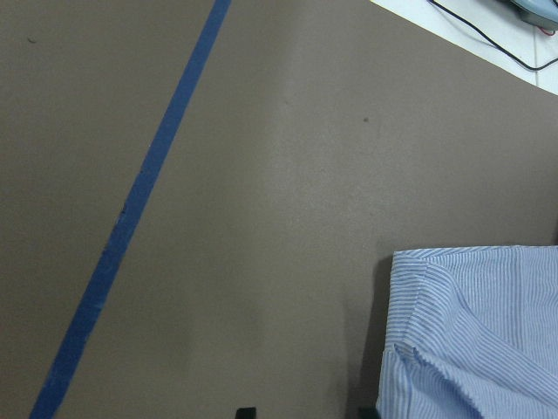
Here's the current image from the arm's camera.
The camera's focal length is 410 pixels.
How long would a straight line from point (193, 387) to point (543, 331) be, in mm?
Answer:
235 millimeters
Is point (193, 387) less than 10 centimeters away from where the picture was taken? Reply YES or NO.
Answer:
NO
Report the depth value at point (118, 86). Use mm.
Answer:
234 millimeters
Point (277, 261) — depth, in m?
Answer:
0.231 meters
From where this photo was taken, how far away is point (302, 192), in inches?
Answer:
9.9 inches
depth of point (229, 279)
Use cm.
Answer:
21.8 centimeters
